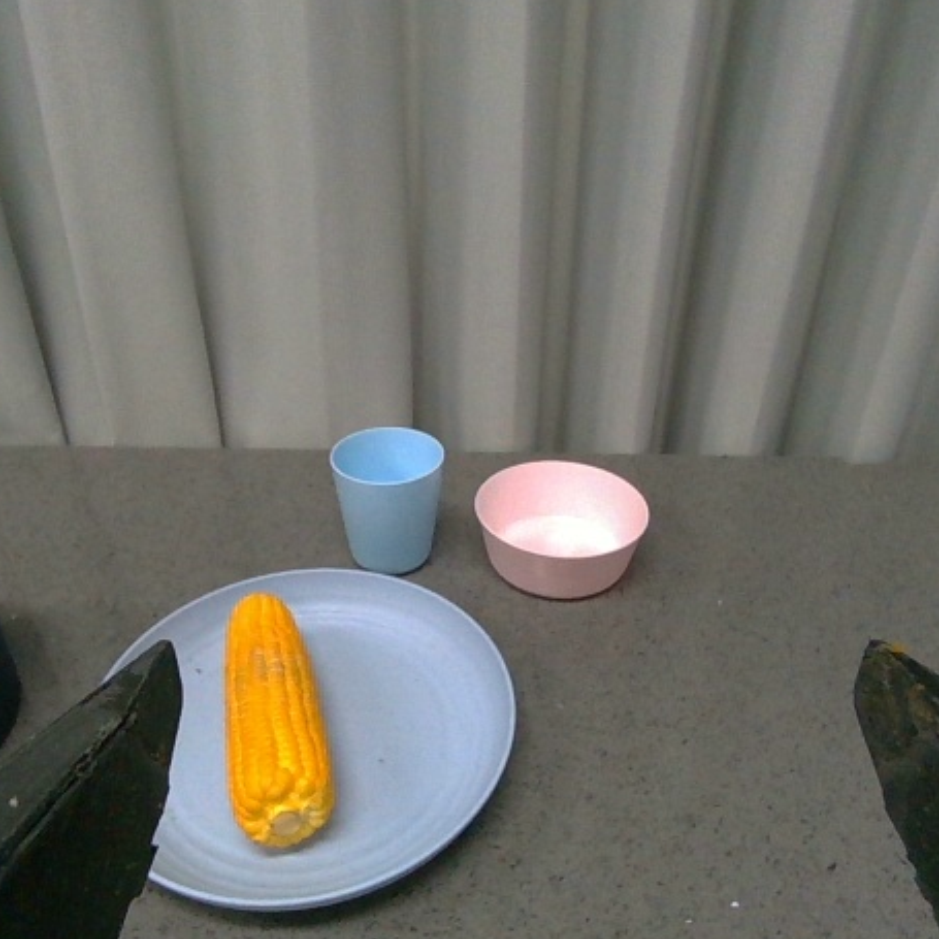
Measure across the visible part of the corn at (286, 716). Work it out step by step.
Real size: about 4.6 cm
Edge pixels: (226, 725), (320, 712)
Apparent size = sqrt((320 - 226)^2 + (725 - 712)^2) = 95 px
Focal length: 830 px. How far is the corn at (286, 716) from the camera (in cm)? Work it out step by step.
Distance = focal length * real size / apparent size = 830 * 4.6 / 95 = 40.2 cm
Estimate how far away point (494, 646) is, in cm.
46.6
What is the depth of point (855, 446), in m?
0.718
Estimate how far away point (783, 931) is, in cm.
35.3
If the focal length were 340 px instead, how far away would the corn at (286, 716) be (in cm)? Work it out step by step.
Distance = focal length * real size / apparent size = 340 * 4.6 / 95 = 16.5 cm
